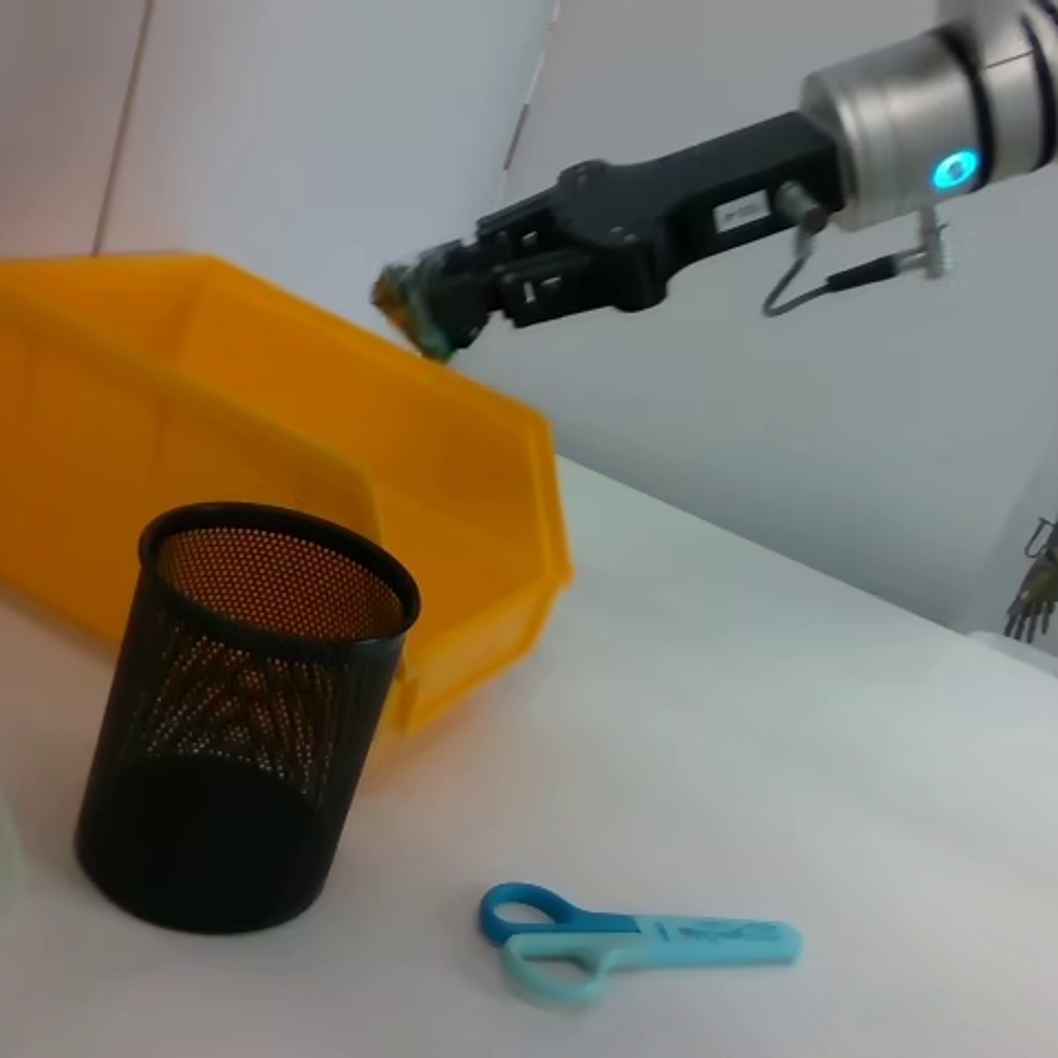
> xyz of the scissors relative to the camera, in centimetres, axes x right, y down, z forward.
(1.7, 13.2, 43.6)
